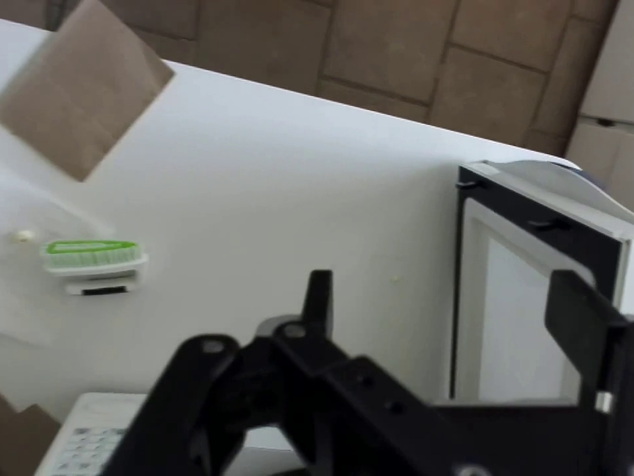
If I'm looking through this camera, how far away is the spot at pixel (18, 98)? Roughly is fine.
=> ~21 inches
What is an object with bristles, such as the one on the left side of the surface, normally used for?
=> Scrubbing or cleaning
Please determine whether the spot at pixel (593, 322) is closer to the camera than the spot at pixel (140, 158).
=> yes
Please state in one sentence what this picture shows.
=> The picture shows a white work surface seen from above by a gripper-mounted camera, with several household items on it and a tiled floor beyond its edge.
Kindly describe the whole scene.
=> A white surface holds a brush with green and white bristles, a brown paper-like square, and a white device with keys near the bottom left. On the right stands an open microwave-like door with a black frame and latch hooks, while black gripper parts occupy the lower part of the view. Brown floor tiles are visible beyond the far edge of the surface.
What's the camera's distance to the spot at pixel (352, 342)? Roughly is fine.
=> ~26 inches
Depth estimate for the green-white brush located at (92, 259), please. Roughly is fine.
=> ~22 inches
